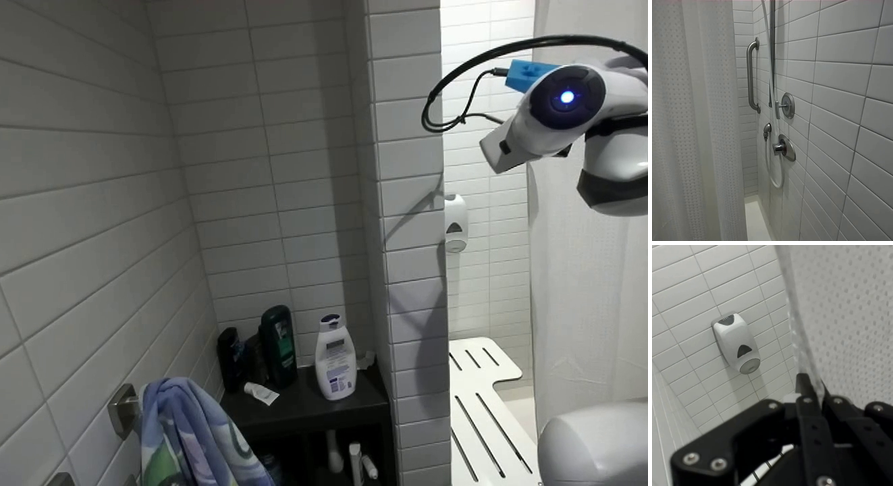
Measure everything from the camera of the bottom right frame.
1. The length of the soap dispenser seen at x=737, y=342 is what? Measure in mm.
317
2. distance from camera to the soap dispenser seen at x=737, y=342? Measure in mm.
1121
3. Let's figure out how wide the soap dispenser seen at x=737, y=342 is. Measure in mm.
168
